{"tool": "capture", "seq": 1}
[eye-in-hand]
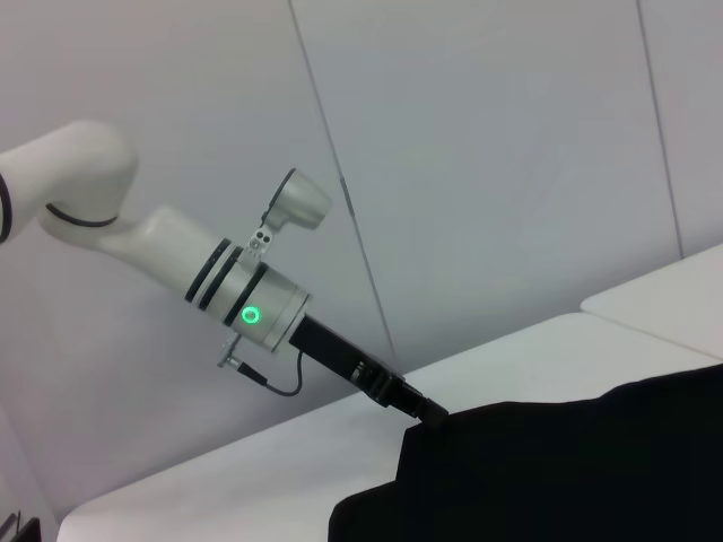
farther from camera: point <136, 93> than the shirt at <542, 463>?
yep
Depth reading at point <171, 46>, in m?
0.700
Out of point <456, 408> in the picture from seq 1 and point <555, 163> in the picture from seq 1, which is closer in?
point <456, 408> in the picture from seq 1
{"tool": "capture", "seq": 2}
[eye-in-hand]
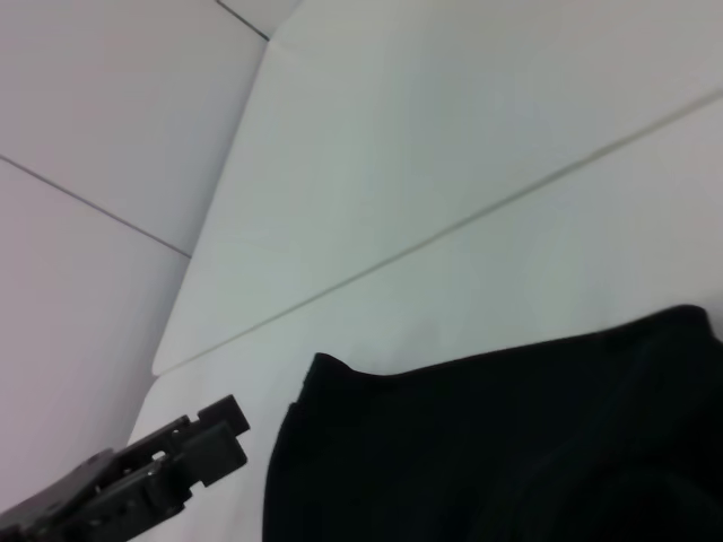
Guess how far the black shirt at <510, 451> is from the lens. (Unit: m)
0.301
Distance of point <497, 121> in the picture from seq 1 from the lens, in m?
0.795
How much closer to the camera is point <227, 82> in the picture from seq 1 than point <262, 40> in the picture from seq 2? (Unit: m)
0.321
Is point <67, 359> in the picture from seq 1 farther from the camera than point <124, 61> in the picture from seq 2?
nope
